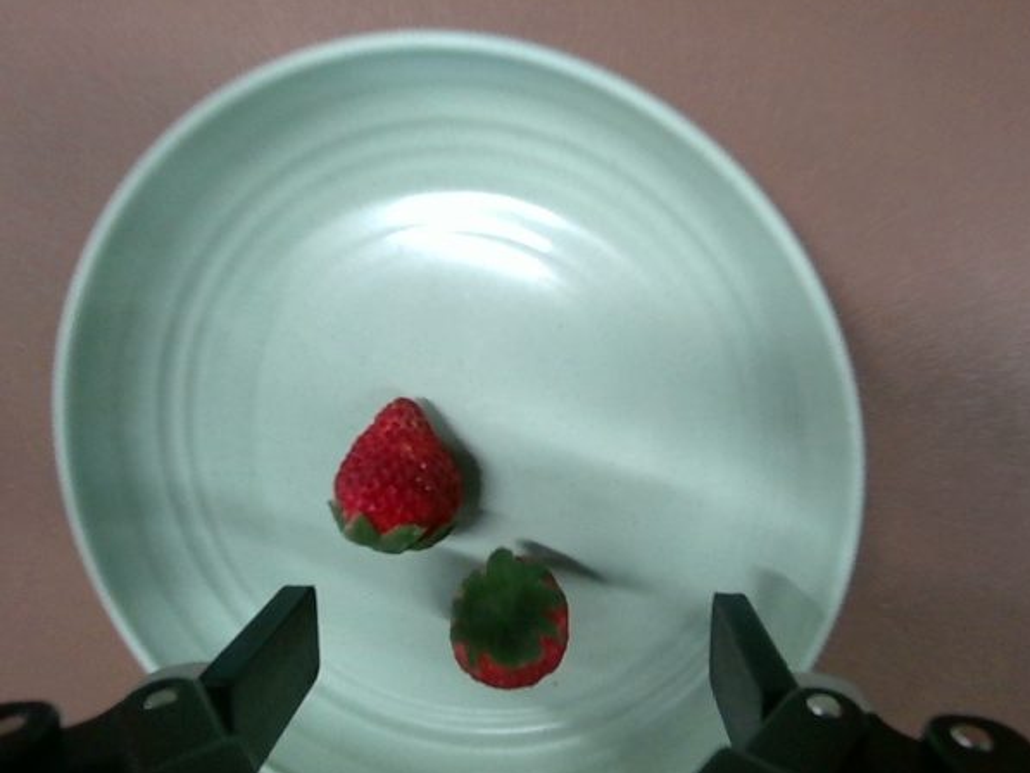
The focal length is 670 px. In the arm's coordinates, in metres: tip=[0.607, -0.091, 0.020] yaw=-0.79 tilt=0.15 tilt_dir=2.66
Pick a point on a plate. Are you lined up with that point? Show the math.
Plate: pixel (466, 223)
Where the gripper would land: (515, 629)
Error right in the image ≈ -0.014 m
Error up in the image ≈ 0.100 m
Image right, in the arm's axes = (cos(yaw), sin(yaw)) = (cos(-0.79), sin(-0.79)) = (0.704, -0.710)
Image up, in the arm's axes = (-sin(yaw), cos(yaw)) = (0.710, 0.704)
Move = error right × image right + error up × image up = -0.014 × (0.704, -0.710) + 0.100 × (0.710, 0.704) = (0.061, 0.080) m
Target = tip + move = (0.607, -0.091) + (0.061, 0.080) = (0.668, -0.011) m
Distance to move = √(0.061² + 0.080²) = 0.101 m
Lined up (within 0.02 m)? 0.101 ≥ 0.02, so no
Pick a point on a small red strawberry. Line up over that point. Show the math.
Small red strawberry: pixel (397, 485)
Where the gripper would land: (515, 629)
Error right in the image ≈ -0.026 m
Error up in the image ≈ 0.037 m
Image right, in the arm's axes = (cos(yaw), sin(yaw)) = (cos(-0.79), sin(-0.79)) = (0.704, -0.710)
Image up, in the arm's axes = (-sin(yaw), cos(yaw)) = (0.710, 0.704)
Move = error right × image right + error up × image up = -0.026 × (0.704, -0.710) + 0.037 × (0.710, 0.704) = (0.008, 0.045) m
Target = tip + move = (0.607, -0.091) + (0.008, 0.045) = (0.615, -0.046) m
Distance to move = √(0.008² + 0.045²) = 0.046 m
Lined up to begin with (within 0.02 m)? 0.046 ≥ 0.02, so no
